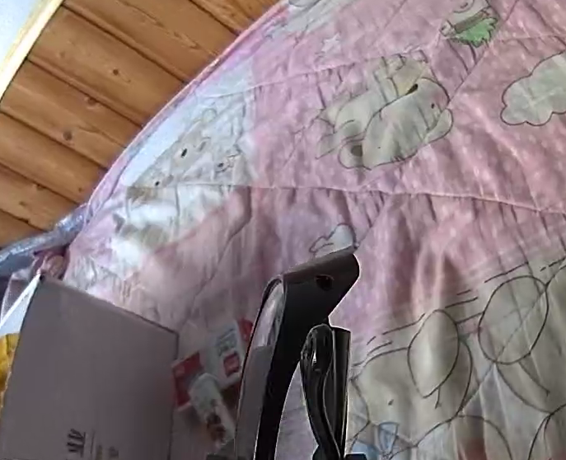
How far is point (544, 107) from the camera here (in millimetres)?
236

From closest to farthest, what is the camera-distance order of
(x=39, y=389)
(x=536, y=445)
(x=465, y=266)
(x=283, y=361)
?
(x=283, y=361) → (x=536, y=445) → (x=465, y=266) → (x=39, y=389)

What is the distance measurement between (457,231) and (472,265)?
0.02 meters

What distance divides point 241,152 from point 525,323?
314 millimetres

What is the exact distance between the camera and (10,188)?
2.324 ft

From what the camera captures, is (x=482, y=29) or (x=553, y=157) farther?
(x=482, y=29)

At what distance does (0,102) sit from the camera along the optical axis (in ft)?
1.97

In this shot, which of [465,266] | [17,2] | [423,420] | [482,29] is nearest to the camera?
[423,420]

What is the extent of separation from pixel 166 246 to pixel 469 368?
33.6 centimetres

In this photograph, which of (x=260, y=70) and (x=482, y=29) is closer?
(x=482, y=29)

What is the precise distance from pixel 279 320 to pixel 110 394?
0.838 ft

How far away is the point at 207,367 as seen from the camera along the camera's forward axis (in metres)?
0.31

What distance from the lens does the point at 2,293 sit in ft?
2.70

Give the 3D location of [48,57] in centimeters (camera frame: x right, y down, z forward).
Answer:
(-28.6, -22.9, 56.5)

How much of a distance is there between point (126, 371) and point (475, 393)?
0.24 metres

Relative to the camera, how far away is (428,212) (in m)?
0.26

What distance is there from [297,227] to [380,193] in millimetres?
65

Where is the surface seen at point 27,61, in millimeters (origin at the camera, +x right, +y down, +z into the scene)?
(-315, -228, 564)

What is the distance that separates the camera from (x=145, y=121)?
2.136ft

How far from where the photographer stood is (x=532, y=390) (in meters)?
0.17

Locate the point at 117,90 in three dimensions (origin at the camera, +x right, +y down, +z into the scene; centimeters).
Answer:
(-20.7, -18.6, 61.3)

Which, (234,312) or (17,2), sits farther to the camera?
(17,2)

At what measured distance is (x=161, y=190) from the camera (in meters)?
0.56
